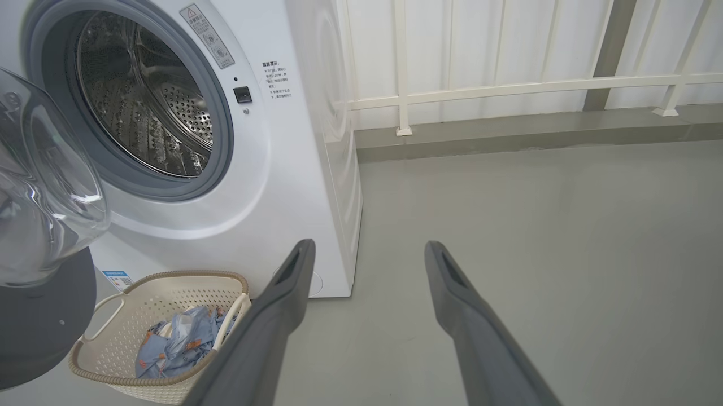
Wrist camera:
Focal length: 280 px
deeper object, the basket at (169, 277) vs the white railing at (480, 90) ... The white railing.
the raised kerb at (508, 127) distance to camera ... 116cm.
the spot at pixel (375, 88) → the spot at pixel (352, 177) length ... 60cm.
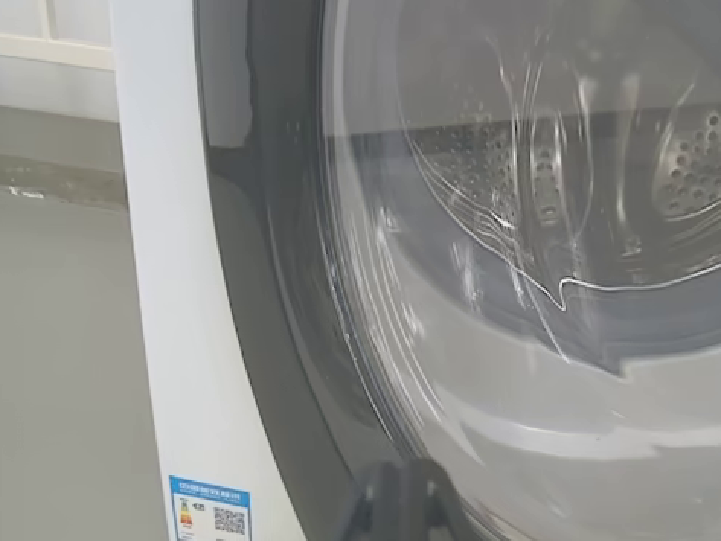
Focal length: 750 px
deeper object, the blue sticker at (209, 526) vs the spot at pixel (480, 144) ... The blue sticker at (209, 526).
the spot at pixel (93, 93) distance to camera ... 135cm.
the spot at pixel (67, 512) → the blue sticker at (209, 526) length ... 19cm.
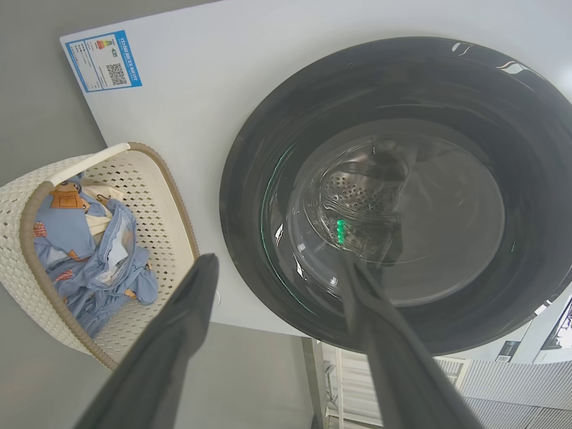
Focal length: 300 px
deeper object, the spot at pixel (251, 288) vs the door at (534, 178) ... The spot at pixel (251, 288).
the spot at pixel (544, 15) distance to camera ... 26cm.
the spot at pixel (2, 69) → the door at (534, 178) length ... 62cm.
